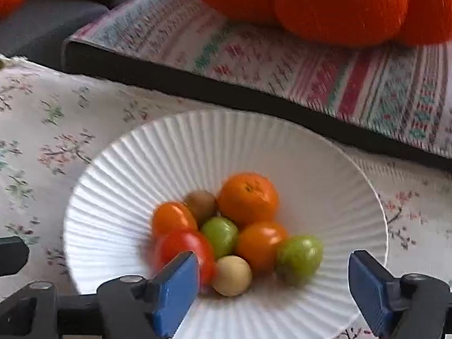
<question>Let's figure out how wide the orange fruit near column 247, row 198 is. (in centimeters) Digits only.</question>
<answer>4.2</answer>
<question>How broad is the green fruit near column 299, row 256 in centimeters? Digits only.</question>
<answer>2.7</answer>
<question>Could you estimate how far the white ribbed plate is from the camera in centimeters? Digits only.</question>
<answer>31.1</answer>
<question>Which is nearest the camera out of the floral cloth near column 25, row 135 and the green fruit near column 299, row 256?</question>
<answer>green fruit</answer>
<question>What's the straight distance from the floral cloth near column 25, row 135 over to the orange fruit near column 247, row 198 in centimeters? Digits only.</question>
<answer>23.7</answer>
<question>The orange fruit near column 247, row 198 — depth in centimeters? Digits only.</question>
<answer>27.7</answer>
